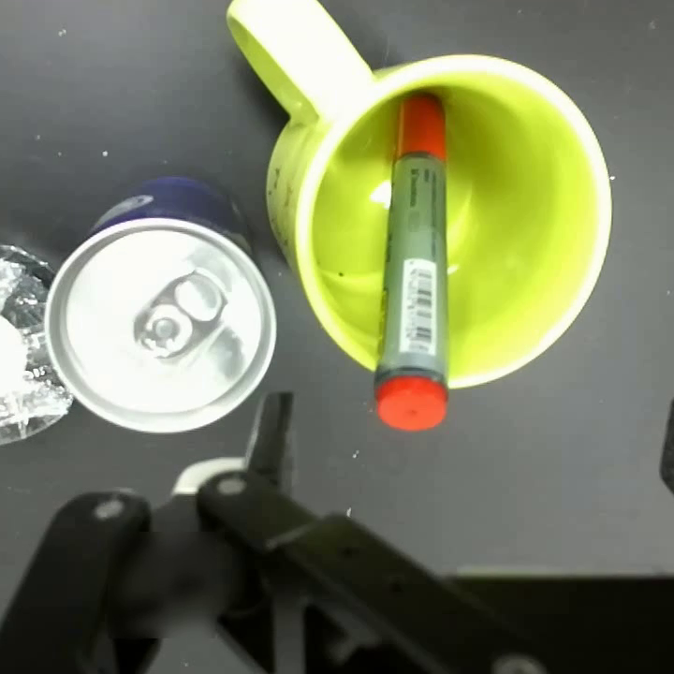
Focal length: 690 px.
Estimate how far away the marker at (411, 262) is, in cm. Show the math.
Physical span ≈ 1.6 cm
Opposite edges: (386, 262), (446, 262)
Span in the image = 446 - 386 = 60 px
Depth = focal length × physical span / span in the image = 690 × 1.6 / 60 = 18.4 cm
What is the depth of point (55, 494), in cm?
28.1
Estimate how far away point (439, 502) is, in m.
0.321
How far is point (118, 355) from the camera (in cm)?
16.0
